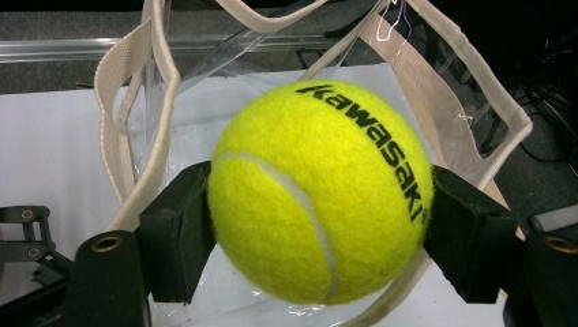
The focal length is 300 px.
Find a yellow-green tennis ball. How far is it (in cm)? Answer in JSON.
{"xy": [322, 187], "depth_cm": 6.6}
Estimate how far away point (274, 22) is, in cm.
17.9
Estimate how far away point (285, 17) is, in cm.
18.4
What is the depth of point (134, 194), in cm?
7.6
